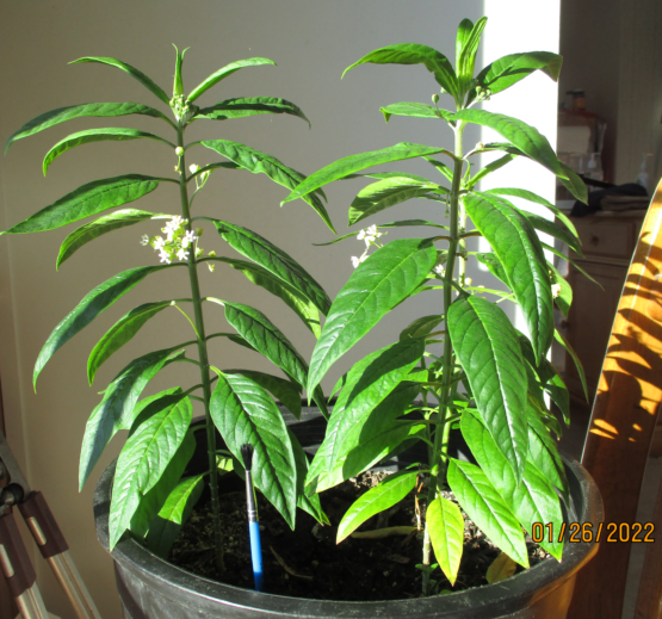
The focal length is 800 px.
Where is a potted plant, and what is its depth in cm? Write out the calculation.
Pixel: (181, 248)
Endpoints: (178, 51), (221, 570)
Size in pixels = √((221 - 178)² + (570 - 51)²) = 521 px
Actual size ≈ 48.3 cm
Distance from the camera = focal length × actual size / size in pixels = 800 × 48.3 / 521 = 74.2 cm
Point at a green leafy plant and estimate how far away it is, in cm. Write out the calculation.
Pixel: (466, 323)
Endpoints: (452, 581), (462, 23)
Size in pixels = √((462 - 452)² + (581 - 23)²) = 558 px
Actual size ≈ 47.7 cm
Distance from the camera = focal length × actual size / size in pixels = 800 × 47.7 / 558 = 68.4 cm
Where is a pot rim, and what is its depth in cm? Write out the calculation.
Pixel: (406, 607)
Endpoints: (119, 564), (592, 557)
Size in pixels = √((592 - 119)² + (564 - 557)²) = 473 px
Actual size ≈ 38.5 cm
Distance from the camera = focal length × actual size / size in pixels = 800 × 38.5 / 473 = 65.1 cm
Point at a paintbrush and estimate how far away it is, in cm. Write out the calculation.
Pixel: (253, 517)
Endpoints: (246, 444), (259, 590)
Size in pixels = √((259 - 246)² + (590 - 444)²) = 147 px
Actual size ≈ 13.4 cm
Distance from the camera = focal length × actual size / size in pixels = 800 × 13.4 / 147 = 72.9 cm
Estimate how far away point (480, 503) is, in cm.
70.7
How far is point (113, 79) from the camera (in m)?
1.105
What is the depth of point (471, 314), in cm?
64.7
